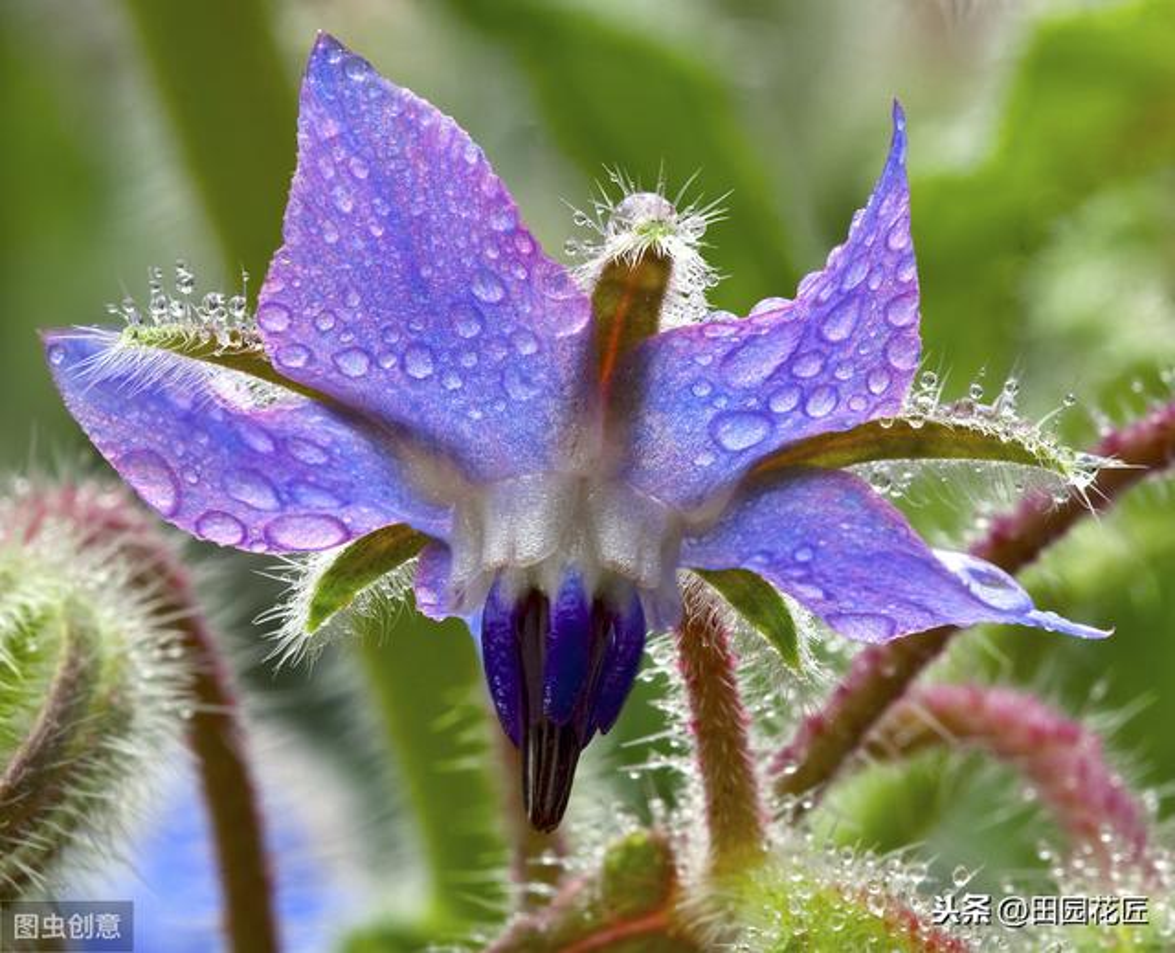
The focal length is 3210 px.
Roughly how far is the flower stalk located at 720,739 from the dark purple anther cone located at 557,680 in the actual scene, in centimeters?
I get 0.7 cm.
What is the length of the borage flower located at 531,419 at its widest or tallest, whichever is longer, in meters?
close to 0.025 m
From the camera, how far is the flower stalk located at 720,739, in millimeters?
Maybe 81 mm.
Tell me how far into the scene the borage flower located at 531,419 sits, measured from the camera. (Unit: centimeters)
Roughly 7.6 cm from the viewpoint.
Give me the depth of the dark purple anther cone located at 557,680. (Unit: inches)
Estimated at 2.9 in.
